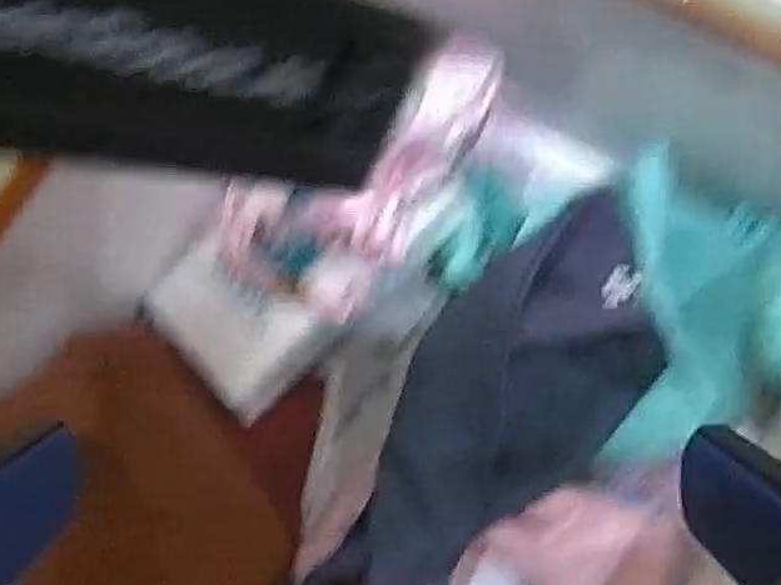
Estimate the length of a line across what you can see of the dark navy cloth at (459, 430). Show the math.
Physical size ≈ 5.2 cm
Endpoints: (403, 389), (546, 493)
Size in pixels = sqrt((546 - 403)^2 + (493 - 389)^2) = 177 px
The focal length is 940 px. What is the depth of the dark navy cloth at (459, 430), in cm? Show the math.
Depth = focal length * physical size / size in pixels = 940 * 5.2 / 177 = 27.6 cm
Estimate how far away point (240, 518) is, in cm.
26.5
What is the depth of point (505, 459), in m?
0.26
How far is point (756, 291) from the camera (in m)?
0.27
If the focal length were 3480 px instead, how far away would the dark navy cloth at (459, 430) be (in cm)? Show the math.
Depth = focal length * physical size / size in pixels = 3480 * 5.2 / 177 = 102.2 cm
